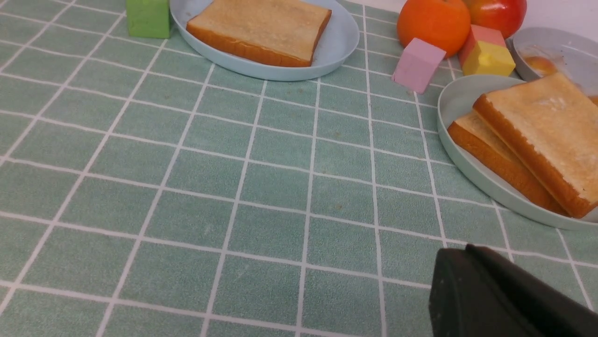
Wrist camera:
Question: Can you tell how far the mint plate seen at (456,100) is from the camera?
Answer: 42.0 centimeters

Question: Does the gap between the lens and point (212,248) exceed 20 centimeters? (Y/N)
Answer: Y

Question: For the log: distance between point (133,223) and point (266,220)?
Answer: 8.4 centimeters

